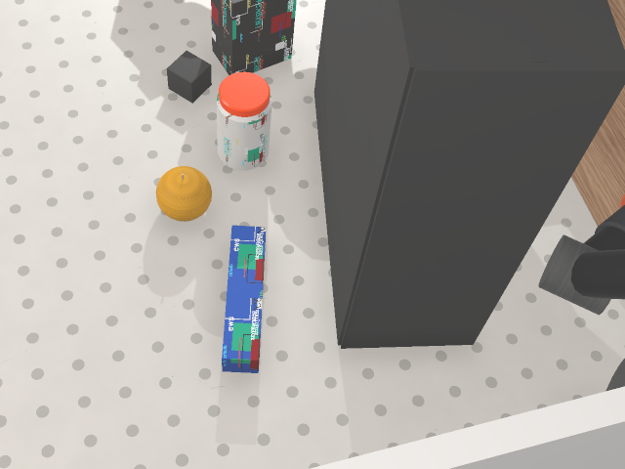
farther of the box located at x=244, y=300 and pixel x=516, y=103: the box located at x=244, y=300
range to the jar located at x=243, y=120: 108.6 cm
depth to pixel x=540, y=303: 111.2 cm
